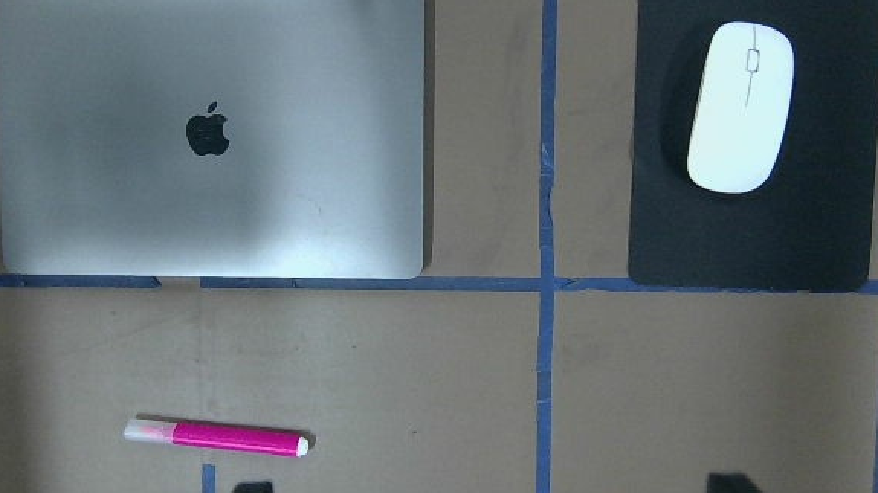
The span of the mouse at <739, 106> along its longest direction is 11.1 cm.
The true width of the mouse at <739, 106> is 5.8 cm.
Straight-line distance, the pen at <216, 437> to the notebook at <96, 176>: 20.6 cm.
